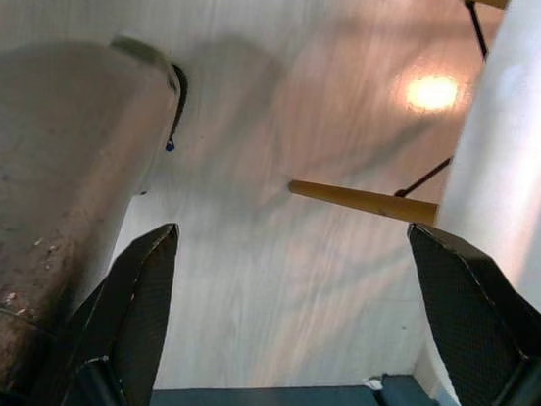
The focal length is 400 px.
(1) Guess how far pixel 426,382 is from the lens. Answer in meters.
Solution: 0.871 meters.
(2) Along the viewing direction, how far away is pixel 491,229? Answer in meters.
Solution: 0.255 meters.
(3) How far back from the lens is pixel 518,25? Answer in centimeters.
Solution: 23.6 centimeters.
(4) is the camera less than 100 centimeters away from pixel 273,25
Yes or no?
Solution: Yes.
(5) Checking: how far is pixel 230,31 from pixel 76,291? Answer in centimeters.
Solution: 54.0 centimeters.
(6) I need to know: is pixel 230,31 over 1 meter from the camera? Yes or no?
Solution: No.
